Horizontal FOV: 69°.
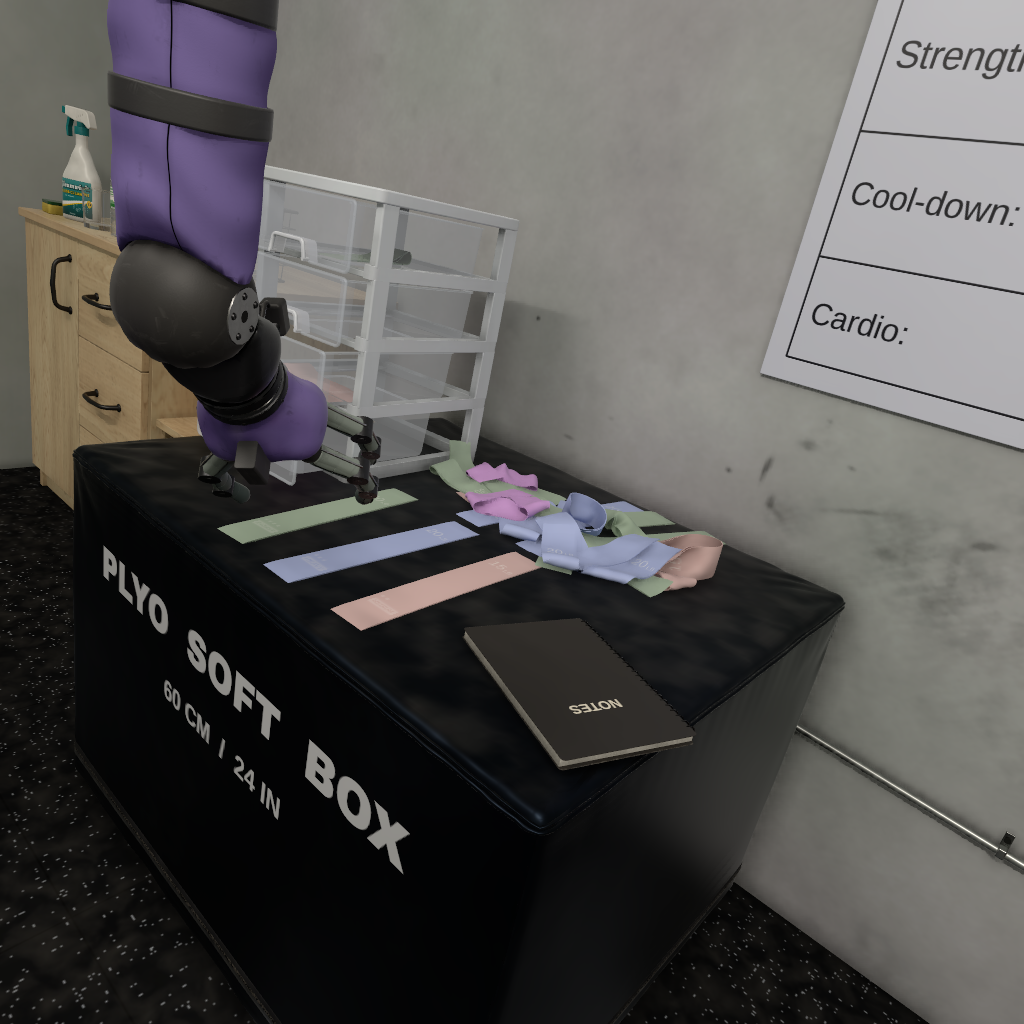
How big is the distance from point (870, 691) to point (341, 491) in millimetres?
860

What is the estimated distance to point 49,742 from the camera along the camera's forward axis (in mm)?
1336

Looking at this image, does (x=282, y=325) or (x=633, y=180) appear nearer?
(x=282, y=325)

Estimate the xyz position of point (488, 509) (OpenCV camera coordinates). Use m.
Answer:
(-0.036, -0.004, 1.131)

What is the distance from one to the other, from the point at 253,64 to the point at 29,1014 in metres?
1.113

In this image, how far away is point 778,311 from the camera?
115.1 cm

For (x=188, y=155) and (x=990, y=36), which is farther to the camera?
(x=990, y=36)

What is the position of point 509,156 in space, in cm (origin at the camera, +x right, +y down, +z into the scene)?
(-0.5, -68.7, 144.0)

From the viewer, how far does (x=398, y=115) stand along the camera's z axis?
1.617 m

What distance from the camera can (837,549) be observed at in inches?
45.12

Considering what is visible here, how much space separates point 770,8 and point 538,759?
1.115 m

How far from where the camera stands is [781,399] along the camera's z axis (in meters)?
1.168

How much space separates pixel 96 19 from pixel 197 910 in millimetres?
2316

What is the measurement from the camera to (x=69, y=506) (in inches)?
86.38

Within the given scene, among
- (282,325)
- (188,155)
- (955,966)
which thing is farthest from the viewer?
(955,966)

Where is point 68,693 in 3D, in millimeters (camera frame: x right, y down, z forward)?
(-870, 356, 1462)

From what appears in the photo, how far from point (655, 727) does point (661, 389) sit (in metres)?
0.752

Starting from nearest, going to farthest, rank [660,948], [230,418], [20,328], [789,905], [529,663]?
1. [230,418]
2. [529,663]
3. [660,948]
4. [789,905]
5. [20,328]

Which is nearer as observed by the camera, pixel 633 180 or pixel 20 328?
pixel 633 180

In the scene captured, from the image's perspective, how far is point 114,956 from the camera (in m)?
1.007

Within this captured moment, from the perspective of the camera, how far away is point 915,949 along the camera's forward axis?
1.158 meters

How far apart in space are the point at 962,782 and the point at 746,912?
1.456 feet

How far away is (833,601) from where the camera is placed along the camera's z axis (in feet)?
3.606
